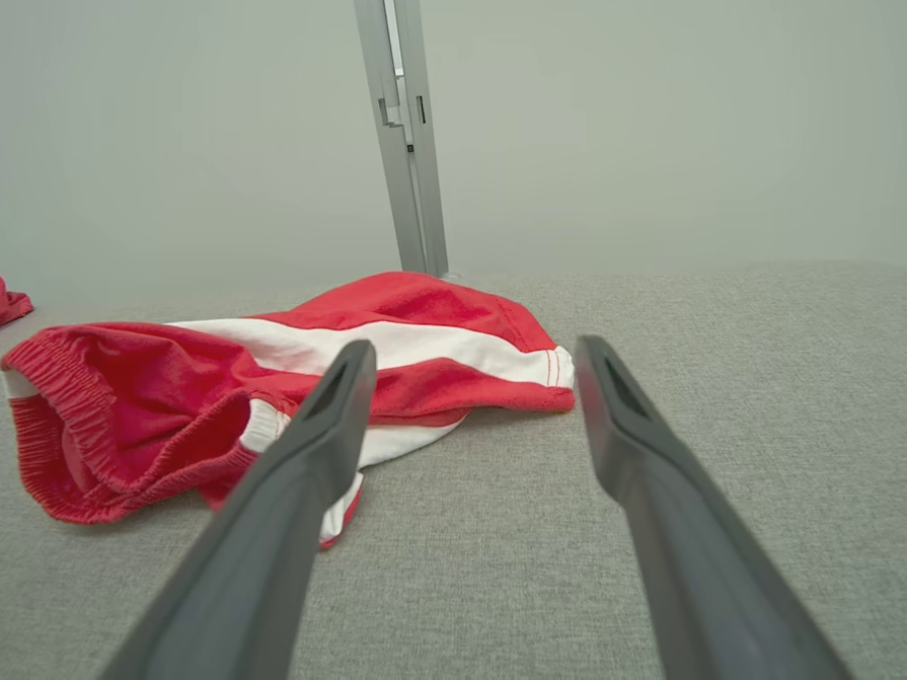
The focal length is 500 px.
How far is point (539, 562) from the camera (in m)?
0.211
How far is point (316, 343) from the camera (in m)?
0.284
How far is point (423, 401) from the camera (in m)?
0.264
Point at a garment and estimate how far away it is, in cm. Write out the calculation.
Pixel: (153, 404)
Edge pixels: (17, 436), (561, 347)
Size in pixels = sqrt((561 - 17)**2 + (436 - 347)**2) = 551 px
Physical size ~ 28.8 cm
Depth = focal length * physical size / size in pixels = 500 * 28.8 / 551 = 26.1 cm
